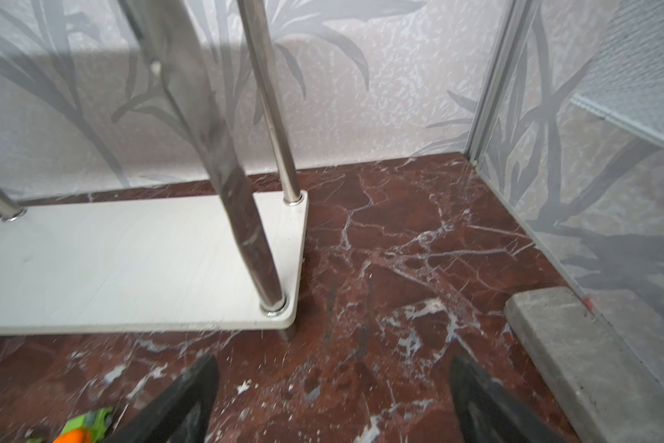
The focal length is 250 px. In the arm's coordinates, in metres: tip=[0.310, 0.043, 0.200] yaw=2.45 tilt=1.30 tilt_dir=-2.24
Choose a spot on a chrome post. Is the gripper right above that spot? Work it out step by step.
Chrome post: at (265, 67)
Going straight down, the gripper lands: below the picture
Gap right in the picture ≈ -0.058 m
Gap up in the picture ≈ 0.254 m
Picture right, in the arm's axes = (cos(yaw), sin(yaw)) = (cos(2.45), sin(2.45)) = (-0.770, 0.638)
Picture up, in the arm's axes = (-sin(yaw), cos(yaw)) = (-0.638, -0.770)
Move = gap right × picture right + gap up × picture up = -0.058 × (-0.770, 0.638) + 0.254 × (-0.638, -0.770) = (-0.117, -0.233) m
Goal = tip + move = (0.310, 0.043) + (-0.117, -0.233) = (0.193, -0.190) m
Length of the move = √((-0.117)² + (-0.233)²) = 0.261 m
Lined up (within 0.02 m)? 0.261 ≥ 0.02, so no
